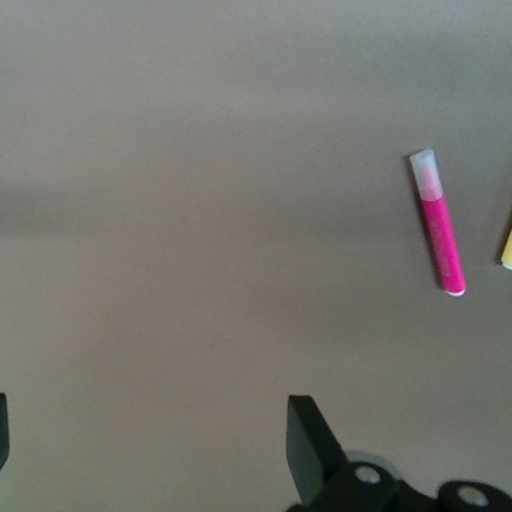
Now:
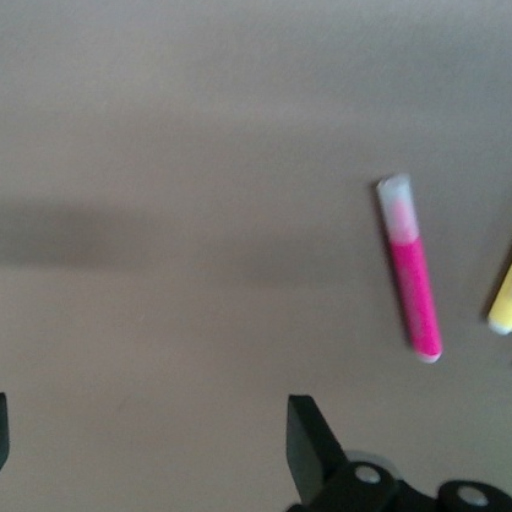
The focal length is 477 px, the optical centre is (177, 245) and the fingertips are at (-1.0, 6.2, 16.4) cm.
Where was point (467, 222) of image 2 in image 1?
[479, 183]
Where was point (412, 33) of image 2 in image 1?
[422, 45]
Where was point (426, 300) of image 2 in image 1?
[451, 246]
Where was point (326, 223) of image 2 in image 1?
[371, 188]
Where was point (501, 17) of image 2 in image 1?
[494, 32]
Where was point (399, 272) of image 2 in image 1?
[429, 224]
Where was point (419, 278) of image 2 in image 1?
[445, 228]
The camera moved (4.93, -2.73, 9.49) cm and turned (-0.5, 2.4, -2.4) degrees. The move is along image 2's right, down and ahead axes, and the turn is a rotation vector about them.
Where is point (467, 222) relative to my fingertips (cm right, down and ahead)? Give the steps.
Match in image 1: (479, 183)
Lens distortion: small
Corrected for the turn = (479, 183) rotated by (0.5, -2.4, 2.4) degrees = (454, 192)
Disparity in y = 192 − 222 = -30 px
Pixels from centre = 192 − 245 = -53 px
Depth = (focal length × move down − pixels from centre × move ahead) ÷ disparity = (477 × (-2.73) − (-53) × 9.49) ÷ (-30) = (-1302.21 − (-502.97)) ÷ (-30) = -799.24 ÷ (-30) = 26.6 cm
Right of the camera ≈ 16.4 cm
Down from the camera ≈ -1.3 cm
Offset = (right, down, depth) − fingertips = (16.4, -1.3, 26.6) − (-1.0, 6.2, 16.4) = (17.4, -7.5, 10.2) cm
Between the fingers? no
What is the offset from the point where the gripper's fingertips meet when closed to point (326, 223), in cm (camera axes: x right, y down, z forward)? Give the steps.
Match in image 1: (371, 188)
Lens distortion: small
Corrected for the turn = (371, 188) rotated by (0.5, -2.4, 2.4) degrees = (351, 192)
Disparity in y = 192 − 223 = -31 px
Pixels from centre = 192 − 245 = -53 px
Depth = (focal length × move down − pixels from centre × move ahead) ÷ disparity = (477 × (-2.73) − (-53) × 9.49) ÷ (-31) = (-1302.21 − (-502.97)) ÷ (-31) = -799.24 ÷ (-31) = 25.8 cm
Right of the camera = (x − centre x) × depth ÷ focal length = (326 − 177) × 25.8 ÷ 477 = 8.1 cm
Down from the camera = (y − centre y) × depth ÷ focal length = (223 − 245) × 25.8 ÷ 477 = -1.2 cm
Offset = (right, down, depth) − fingertips = (8.1, -1.2, 25.8) − (-1.0, 6.2, 16.4) = (9.1, -7.4, 9.4) cm
Between the fingers? no
